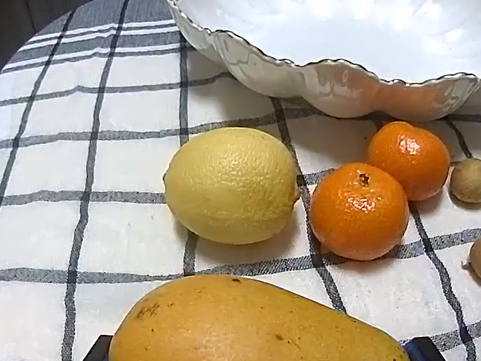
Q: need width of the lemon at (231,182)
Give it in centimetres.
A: 5.9 centimetres
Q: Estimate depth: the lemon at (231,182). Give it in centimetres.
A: 18.0 centimetres
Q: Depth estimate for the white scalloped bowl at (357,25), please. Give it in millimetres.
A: 346 millimetres
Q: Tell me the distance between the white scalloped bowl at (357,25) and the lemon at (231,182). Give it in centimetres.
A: 24.8 centimetres
